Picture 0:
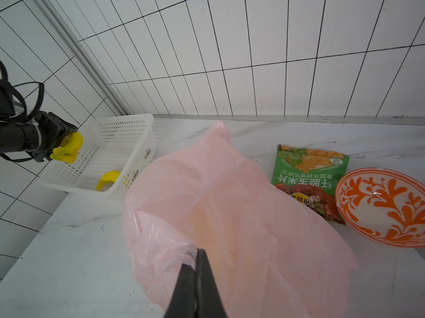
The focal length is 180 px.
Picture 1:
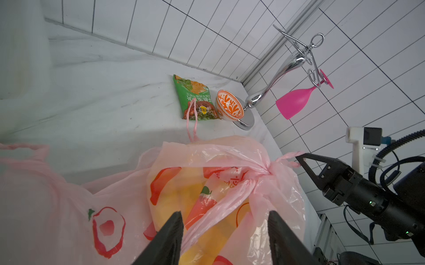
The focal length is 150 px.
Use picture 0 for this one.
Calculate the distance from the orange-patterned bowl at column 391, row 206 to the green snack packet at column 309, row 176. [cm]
11.7
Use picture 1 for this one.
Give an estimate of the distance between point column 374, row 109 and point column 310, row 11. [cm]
44.5
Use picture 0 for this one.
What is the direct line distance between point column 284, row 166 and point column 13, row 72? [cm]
77.9
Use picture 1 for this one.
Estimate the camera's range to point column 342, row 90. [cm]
58.2
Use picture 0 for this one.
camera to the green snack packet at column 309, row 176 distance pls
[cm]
36.6
